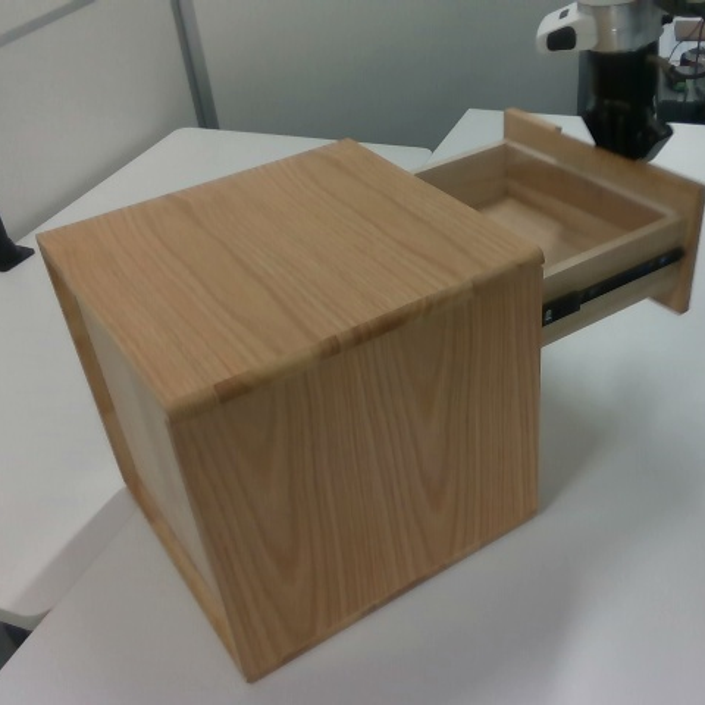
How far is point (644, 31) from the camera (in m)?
0.919
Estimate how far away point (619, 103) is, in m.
1.000
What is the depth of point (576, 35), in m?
0.940
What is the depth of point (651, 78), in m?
0.962
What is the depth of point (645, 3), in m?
0.903
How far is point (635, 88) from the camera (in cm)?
96.0
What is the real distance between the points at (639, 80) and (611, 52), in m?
0.042
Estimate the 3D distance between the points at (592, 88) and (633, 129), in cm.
6.5
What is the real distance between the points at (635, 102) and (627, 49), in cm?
6.1
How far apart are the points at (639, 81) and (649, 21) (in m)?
0.064
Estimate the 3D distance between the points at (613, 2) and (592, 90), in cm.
10.8
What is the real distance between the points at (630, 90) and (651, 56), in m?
0.039
